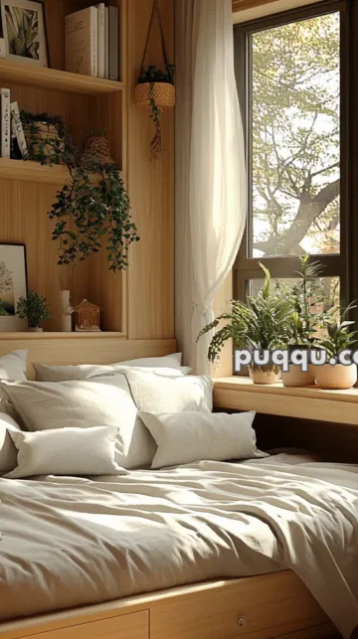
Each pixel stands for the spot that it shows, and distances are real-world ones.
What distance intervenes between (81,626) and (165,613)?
0.29 m

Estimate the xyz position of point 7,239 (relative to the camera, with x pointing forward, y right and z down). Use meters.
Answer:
(4.56, -0.79, -0.36)

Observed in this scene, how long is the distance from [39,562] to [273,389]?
1.84 metres

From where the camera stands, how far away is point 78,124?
16.0 ft

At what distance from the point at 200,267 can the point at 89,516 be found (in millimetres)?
1863

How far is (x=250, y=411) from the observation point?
431 centimetres

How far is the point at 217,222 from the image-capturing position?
4703mm

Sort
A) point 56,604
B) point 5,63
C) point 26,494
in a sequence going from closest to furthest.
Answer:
point 56,604 < point 26,494 < point 5,63

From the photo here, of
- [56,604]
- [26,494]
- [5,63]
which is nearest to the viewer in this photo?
[56,604]

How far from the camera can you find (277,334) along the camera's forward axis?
4469mm

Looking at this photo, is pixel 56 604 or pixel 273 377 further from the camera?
pixel 273 377

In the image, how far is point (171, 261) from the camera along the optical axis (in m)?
4.93

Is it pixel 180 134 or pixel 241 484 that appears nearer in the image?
pixel 241 484

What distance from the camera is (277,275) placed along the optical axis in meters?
4.69

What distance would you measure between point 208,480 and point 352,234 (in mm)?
1365

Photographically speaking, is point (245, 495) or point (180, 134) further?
point (180, 134)

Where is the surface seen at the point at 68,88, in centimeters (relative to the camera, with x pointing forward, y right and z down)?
(474, -53, -110)

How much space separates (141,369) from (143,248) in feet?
2.34

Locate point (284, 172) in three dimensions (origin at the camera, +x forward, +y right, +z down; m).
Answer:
(4.69, 0.50, -0.70)

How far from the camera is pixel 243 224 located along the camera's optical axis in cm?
463

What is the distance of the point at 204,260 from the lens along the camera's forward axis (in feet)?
15.5

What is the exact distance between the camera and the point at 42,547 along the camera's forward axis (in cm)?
277

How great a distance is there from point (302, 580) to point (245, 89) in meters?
2.60
